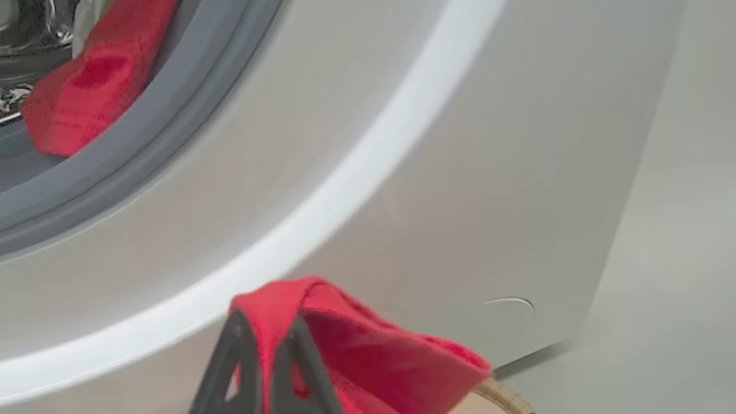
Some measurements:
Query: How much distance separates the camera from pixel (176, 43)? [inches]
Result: roughly 8.0 in
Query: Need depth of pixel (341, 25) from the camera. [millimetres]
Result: roughly 222 mm
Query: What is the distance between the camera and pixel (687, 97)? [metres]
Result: roughly 0.760 m
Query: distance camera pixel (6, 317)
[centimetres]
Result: roughly 23.2 cm
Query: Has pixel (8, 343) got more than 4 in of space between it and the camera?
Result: yes
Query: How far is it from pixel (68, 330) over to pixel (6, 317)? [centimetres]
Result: roughly 3.0 cm
